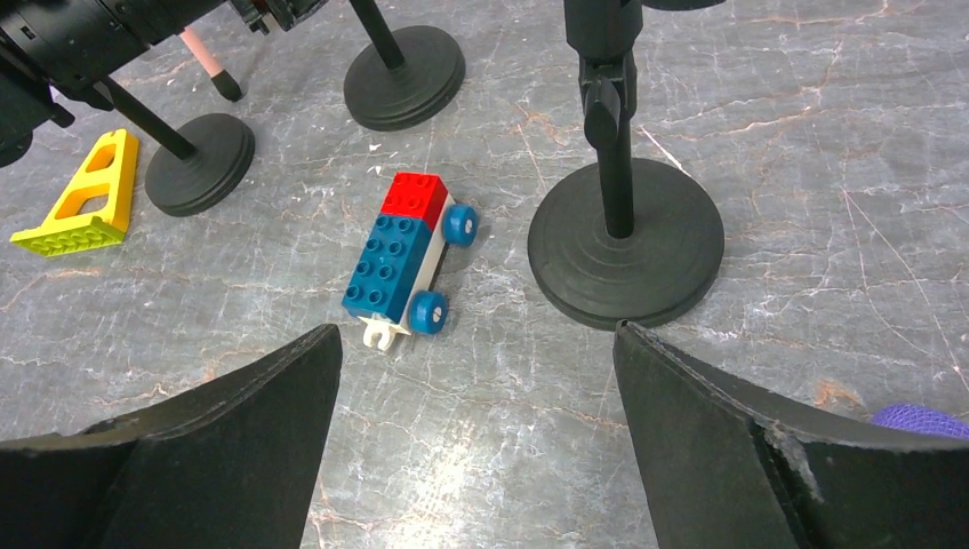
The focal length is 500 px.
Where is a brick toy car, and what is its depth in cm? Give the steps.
Location: (422, 222)
Opposite edges: (378, 348), (444, 186)
Size in pixels = sqrt((444 - 378)^2 + (348 - 186)^2) = 175 px
Real size: about 11.1 cm
Distance from the camera = focal length * real size / size in pixels = 500 * 11.1 / 175 = 31.7 cm
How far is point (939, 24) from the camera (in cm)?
31.1
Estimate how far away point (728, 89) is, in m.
0.33
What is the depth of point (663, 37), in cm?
37.0
